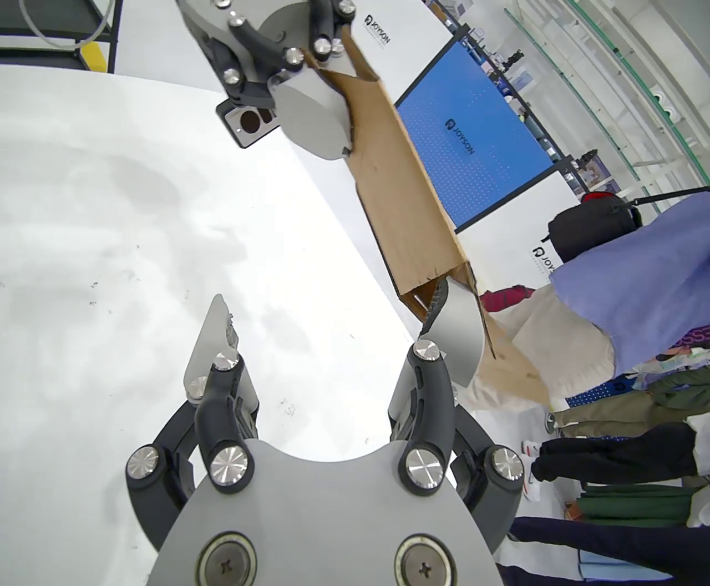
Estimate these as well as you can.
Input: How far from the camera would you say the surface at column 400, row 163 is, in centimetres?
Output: 12.7cm.
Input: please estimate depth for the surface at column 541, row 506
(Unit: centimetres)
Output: 169.4cm.
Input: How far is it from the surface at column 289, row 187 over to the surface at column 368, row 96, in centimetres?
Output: 42.9cm.
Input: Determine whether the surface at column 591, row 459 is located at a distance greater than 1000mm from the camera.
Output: Yes.
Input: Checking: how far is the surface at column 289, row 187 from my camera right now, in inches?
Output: 20.6in.
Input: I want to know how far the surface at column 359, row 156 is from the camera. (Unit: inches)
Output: 6.0in.
